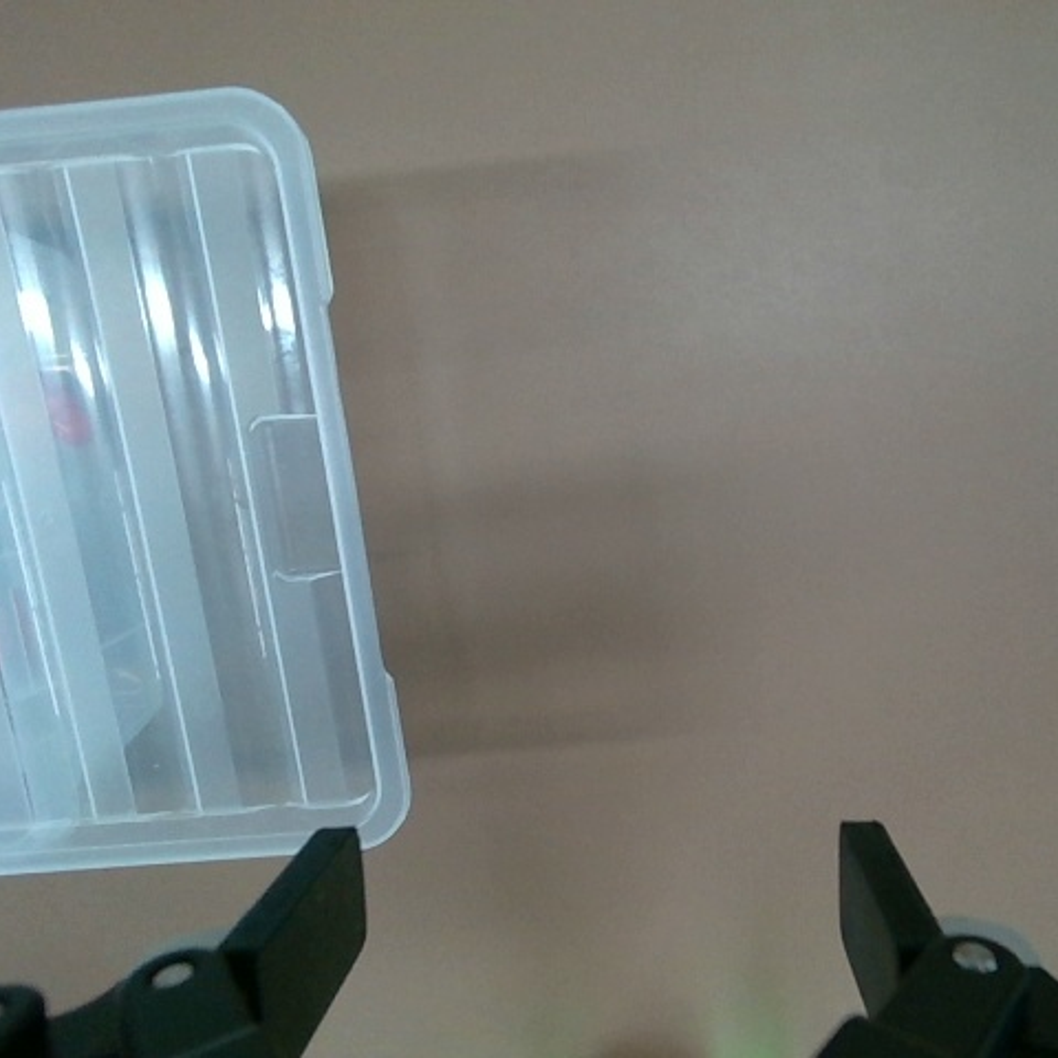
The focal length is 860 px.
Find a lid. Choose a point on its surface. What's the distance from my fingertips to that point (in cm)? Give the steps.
Where the fingertips would meet: at (601, 843), depth ≈ 16.4 cm
Lid: at (148, 488), depth ≈ 48.5 cm
Ahead = object depth - fingertip depth = 48.5 - 16.4 = 32.1 cm
Right of the fingertips ≈ -28.1 cm
Down from the fingertips ≈ -8.5 cm
Distance = sqrt(ahead^2 + right^2 + down^2) = sqrt(32.1^2 + (-28.1)^2 + (-8.5)^2) = 43.5 cm
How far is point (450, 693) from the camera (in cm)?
64.6
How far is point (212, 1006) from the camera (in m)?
0.10
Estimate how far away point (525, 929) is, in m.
0.69
